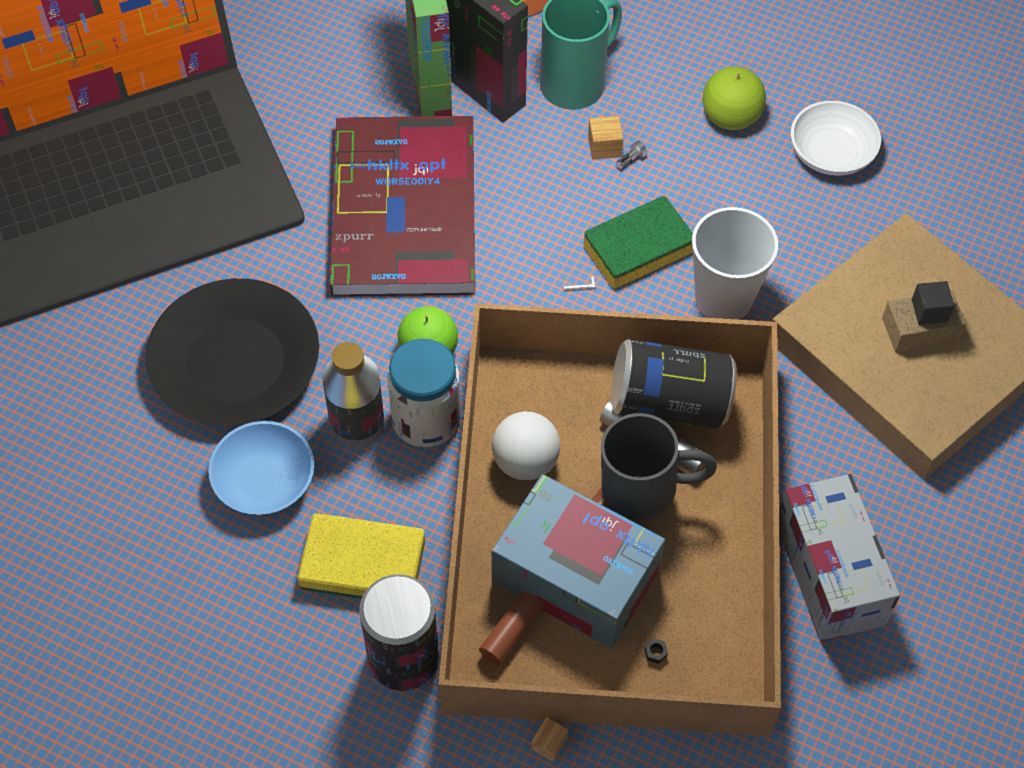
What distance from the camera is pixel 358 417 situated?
5.499 feet

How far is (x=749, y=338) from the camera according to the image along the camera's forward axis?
1.738 metres

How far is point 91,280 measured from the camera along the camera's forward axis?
1812mm

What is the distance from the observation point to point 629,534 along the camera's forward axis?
159.8cm

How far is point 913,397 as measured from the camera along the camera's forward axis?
67.42 inches

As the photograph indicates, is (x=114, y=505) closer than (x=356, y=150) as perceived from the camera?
Yes

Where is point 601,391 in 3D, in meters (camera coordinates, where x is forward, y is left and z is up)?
(1.759, -0.091, -0.008)

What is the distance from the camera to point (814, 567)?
5.218 feet

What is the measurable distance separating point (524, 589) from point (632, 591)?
0.110 m

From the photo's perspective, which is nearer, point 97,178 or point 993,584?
point 993,584

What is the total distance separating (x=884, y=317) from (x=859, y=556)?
28.1 centimetres

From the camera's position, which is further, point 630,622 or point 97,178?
point 97,178

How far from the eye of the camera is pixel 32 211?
1.856 m

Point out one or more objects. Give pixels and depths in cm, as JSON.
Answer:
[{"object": "nut", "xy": [656, 657], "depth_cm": 160.4}, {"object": "laptop", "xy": [124, 148], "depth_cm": 189.9}]

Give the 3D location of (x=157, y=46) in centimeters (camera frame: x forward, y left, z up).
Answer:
(189.3, 38.7, 36.8)

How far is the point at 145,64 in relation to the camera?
1904 mm

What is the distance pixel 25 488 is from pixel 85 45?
0.488m

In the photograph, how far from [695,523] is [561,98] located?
53.2cm
